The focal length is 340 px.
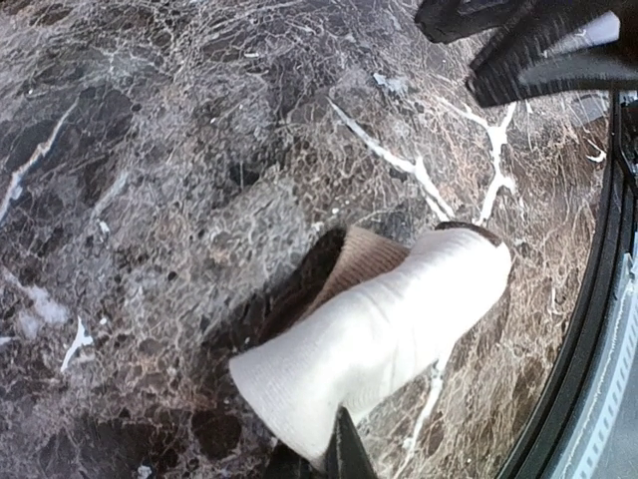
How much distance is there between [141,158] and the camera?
0.100 meters

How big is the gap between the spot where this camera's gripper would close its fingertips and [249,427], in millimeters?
23

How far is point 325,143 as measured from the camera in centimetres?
12.4

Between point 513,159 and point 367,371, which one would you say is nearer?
point 367,371

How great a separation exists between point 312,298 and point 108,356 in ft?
0.223

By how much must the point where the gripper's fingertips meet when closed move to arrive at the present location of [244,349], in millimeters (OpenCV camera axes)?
(-22, -18, 10)

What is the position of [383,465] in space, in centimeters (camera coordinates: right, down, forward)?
(2.7, 8.4, 10.8)

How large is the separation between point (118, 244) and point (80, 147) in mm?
37

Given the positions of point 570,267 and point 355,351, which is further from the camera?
point 570,267

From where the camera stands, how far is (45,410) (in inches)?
2.94

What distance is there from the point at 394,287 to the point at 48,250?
10.3cm

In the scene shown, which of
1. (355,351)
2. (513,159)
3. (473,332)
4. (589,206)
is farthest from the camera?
(589,206)

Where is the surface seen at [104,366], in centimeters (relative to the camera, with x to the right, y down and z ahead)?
(-6.2, 3.8, 8.5)

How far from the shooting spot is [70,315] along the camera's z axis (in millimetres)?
84

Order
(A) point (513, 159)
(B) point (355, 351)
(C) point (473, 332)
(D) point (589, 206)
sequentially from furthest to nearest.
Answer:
(D) point (589, 206)
(A) point (513, 159)
(C) point (473, 332)
(B) point (355, 351)

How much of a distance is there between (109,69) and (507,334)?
0.203 m

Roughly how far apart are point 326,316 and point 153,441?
0.068 meters

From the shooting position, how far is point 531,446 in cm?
13.7

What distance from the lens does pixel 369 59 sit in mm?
140

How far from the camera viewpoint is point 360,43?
0.141 metres

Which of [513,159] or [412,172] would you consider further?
[513,159]

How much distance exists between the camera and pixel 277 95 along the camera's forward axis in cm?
12.1

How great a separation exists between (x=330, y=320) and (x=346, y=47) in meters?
0.120

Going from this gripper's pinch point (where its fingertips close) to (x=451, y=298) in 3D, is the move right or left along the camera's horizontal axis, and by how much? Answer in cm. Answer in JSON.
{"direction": "right", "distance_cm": 3.6}

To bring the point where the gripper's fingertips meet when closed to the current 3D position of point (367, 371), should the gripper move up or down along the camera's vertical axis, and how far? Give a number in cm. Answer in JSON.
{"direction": "up", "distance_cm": 1.9}

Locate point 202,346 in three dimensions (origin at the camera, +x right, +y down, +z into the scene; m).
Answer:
(-0.033, 0.032, 0.097)

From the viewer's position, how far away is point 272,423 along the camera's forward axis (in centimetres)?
6.9
